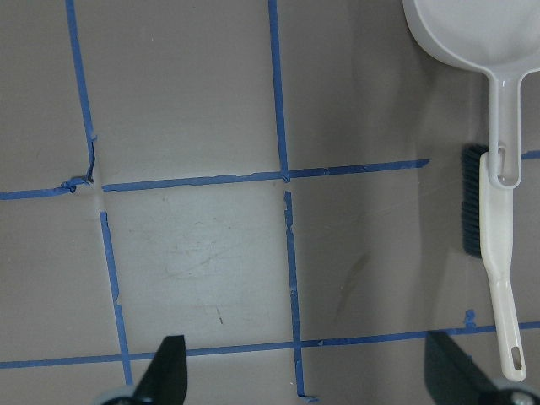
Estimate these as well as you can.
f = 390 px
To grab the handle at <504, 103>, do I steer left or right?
Right for the handle at <504, 103>.
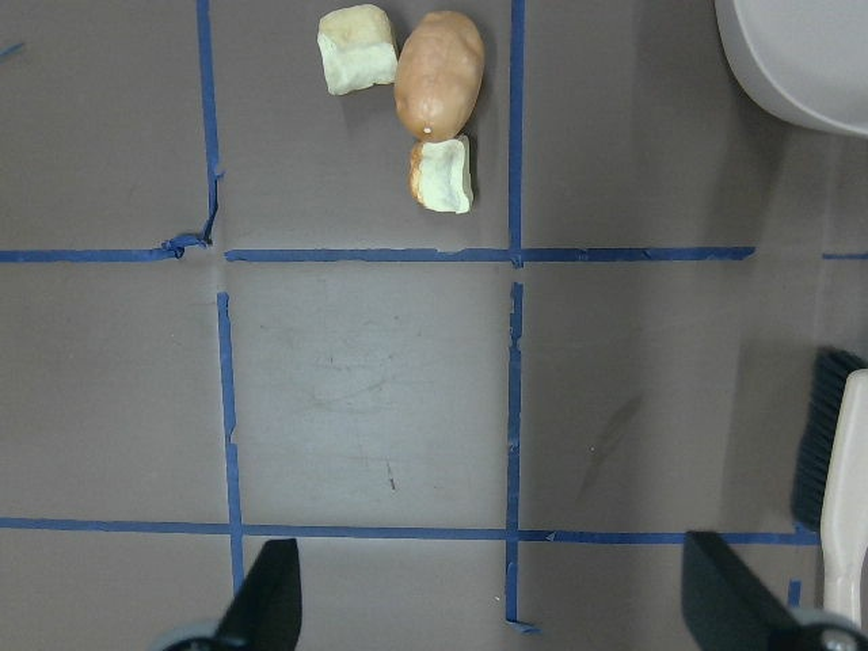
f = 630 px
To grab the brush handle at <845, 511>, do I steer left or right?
Right for the brush handle at <845, 511>.
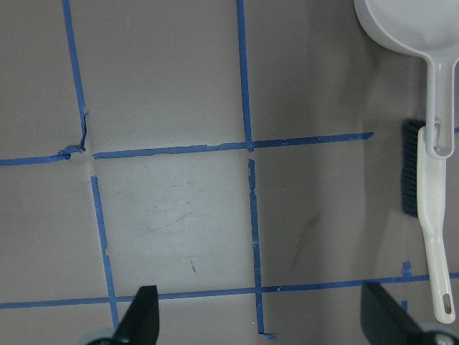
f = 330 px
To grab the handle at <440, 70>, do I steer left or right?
Right for the handle at <440, 70>.
